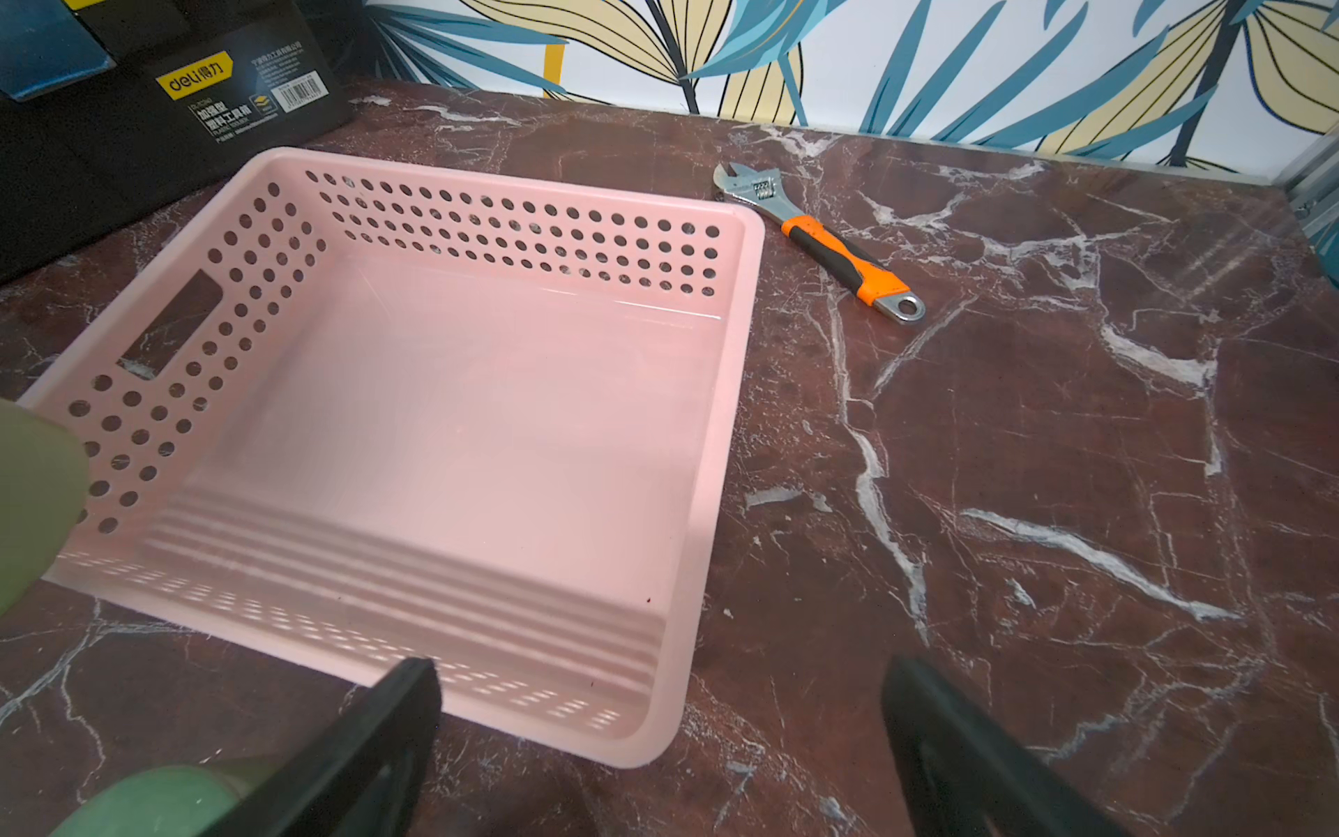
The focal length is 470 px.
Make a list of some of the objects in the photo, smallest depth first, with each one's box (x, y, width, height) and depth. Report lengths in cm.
green object: [51, 760, 222, 77]; 14.8 cm
pink plastic basket: [21, 149, 743, 618]; 31.1 cm

